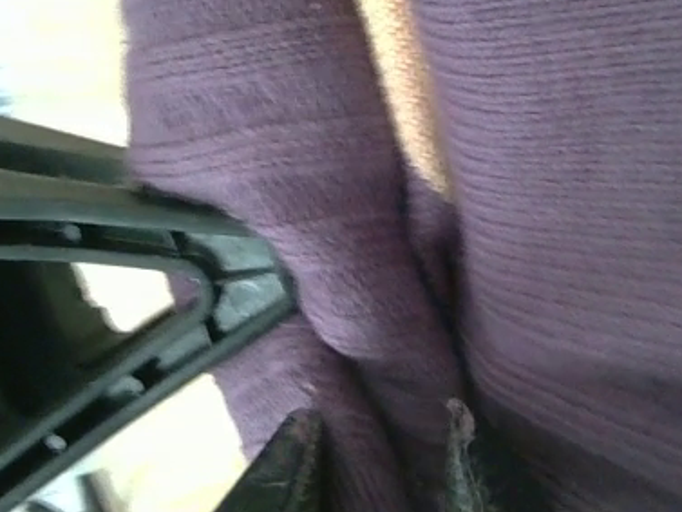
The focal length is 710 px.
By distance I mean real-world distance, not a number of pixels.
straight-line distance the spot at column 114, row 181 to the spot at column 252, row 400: 4.8 centimeters
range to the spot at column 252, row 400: 11.1 centimeters
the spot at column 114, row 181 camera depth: 13.0 centimeters
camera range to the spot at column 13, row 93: 58.4 centimeters
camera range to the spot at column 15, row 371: 13.0 centimeters
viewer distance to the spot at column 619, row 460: 7.9 centimeters
